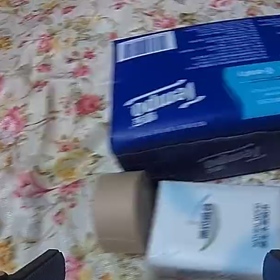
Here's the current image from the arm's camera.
- grip width for the beige roll at (117, 217): 0.033 meters
- the small white tissue pack at (218, 228) depth: 0.175 meters
- the large dark blue tissue pack at (236, 88) distance from viewpoint: 0.185 meters
